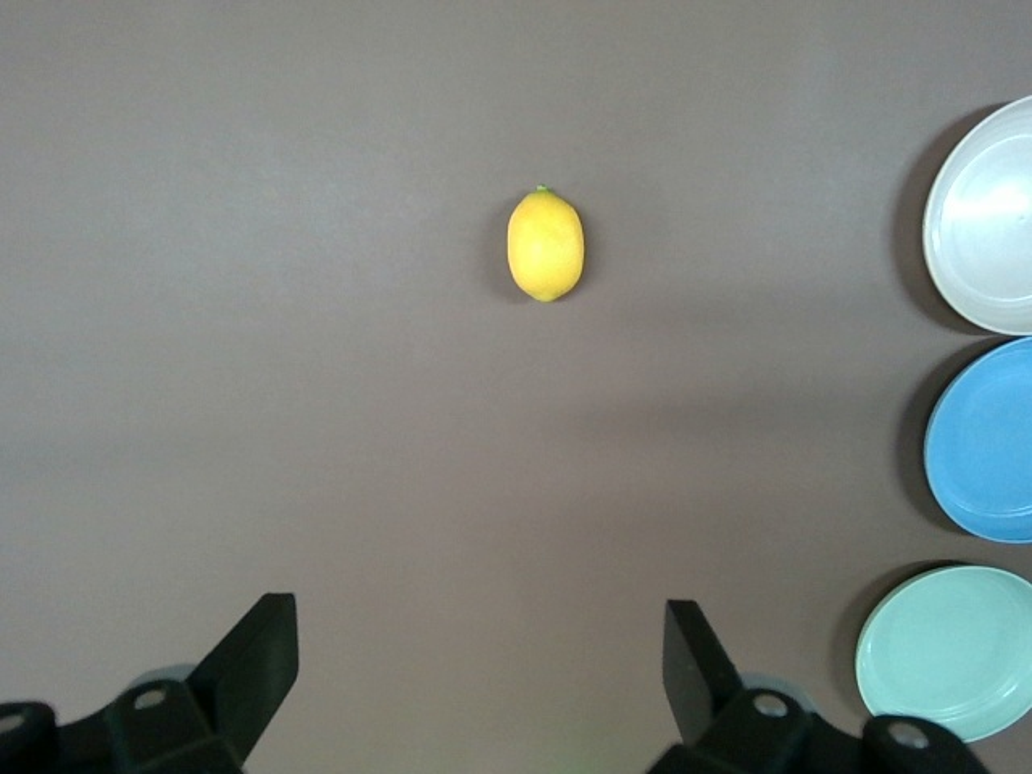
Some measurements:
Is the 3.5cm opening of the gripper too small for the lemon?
yes

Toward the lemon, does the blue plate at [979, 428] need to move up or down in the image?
up

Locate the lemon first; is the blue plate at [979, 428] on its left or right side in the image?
right

